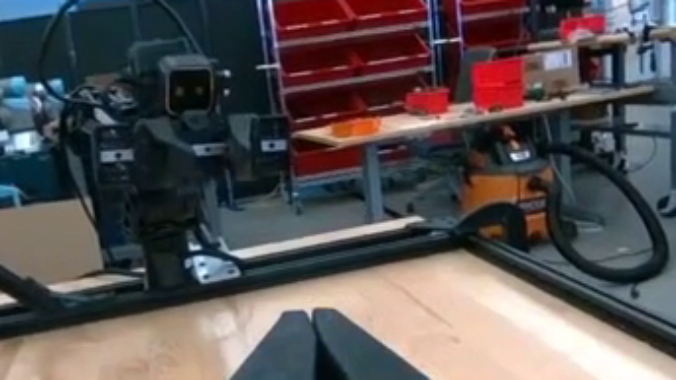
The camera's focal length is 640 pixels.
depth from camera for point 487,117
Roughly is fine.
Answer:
132 in or so.
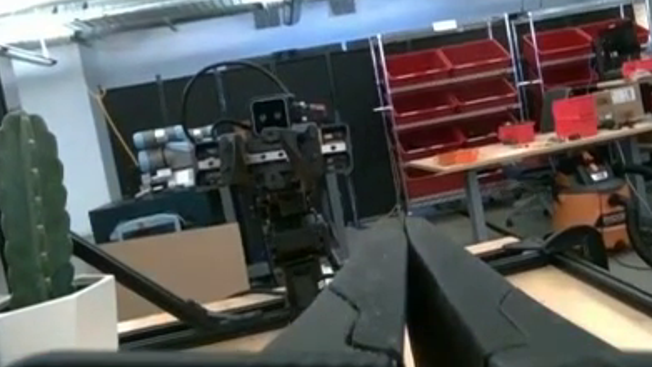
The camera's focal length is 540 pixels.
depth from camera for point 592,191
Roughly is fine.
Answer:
124 in or so.
